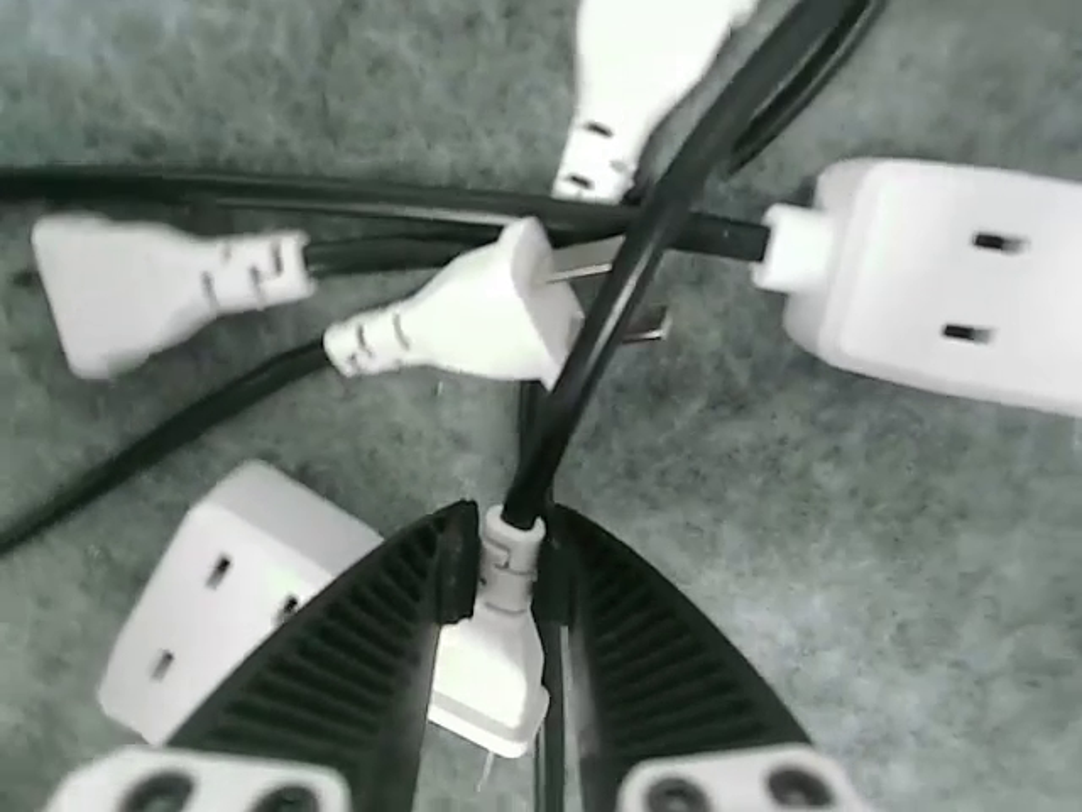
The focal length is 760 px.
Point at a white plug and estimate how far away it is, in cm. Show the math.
Position in the image: (132, 288)
Opposite edges: (51, 305), (285, 232)
Size in pixels = sqrt((285 - 51)**2 + (305 - 232)**2) = 245 px
True size ~ 3.6 cm
Depth = focal length * true size / size in pixels = 760 * 3.6 / 245 = 11.2 cm
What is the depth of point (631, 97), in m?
0.10
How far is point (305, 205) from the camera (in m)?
0.12
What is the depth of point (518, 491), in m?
0.11
